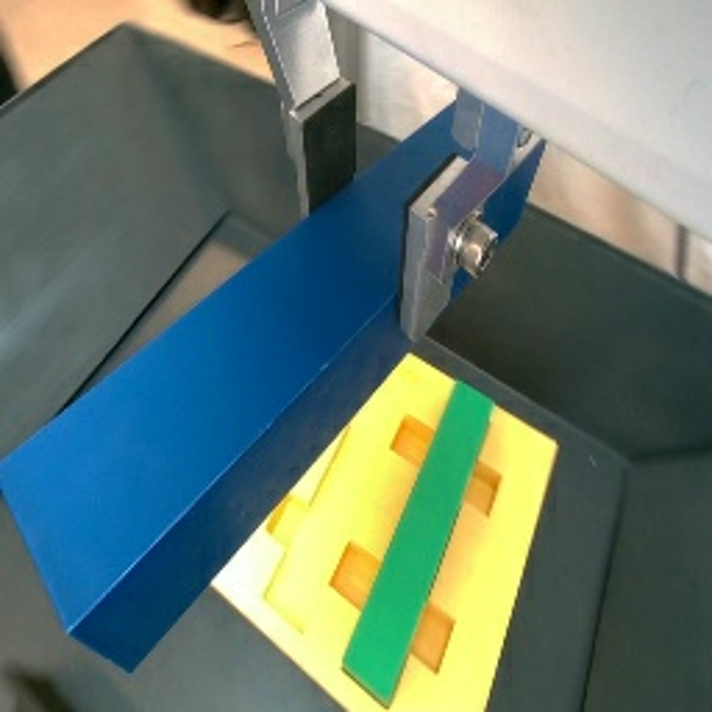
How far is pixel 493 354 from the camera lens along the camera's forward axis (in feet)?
1.545

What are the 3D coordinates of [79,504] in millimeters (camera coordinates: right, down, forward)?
(-57, 24, 91)

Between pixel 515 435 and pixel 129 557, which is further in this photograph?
pixel 515 435

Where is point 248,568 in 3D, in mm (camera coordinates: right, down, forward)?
(-80, 129, 348)

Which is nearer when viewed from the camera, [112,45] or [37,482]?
[37,482]

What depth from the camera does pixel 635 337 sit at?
15.19 inches

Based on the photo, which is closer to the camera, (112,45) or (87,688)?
(87,688)

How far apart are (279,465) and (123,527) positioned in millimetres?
38

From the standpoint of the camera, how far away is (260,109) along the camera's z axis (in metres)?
0.483

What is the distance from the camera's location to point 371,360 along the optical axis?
5.15 inches

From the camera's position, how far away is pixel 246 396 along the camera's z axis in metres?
0.106

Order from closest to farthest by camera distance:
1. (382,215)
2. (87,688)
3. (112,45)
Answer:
(382,215), (87,688), (112,45)

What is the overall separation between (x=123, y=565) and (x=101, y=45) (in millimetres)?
581

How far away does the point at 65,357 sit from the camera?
47.1 cm

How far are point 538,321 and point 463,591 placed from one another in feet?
0.692

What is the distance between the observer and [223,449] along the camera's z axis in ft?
0.322

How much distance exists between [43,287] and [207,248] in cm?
18.6

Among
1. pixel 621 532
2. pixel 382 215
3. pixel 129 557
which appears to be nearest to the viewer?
pixel 129 557

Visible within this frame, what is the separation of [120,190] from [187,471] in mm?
508

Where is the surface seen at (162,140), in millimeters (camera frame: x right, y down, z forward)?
(-234, -204, 544)

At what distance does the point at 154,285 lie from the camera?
0.531 metres

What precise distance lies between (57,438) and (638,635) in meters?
0.415

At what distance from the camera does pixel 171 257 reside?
54.5 centimetres
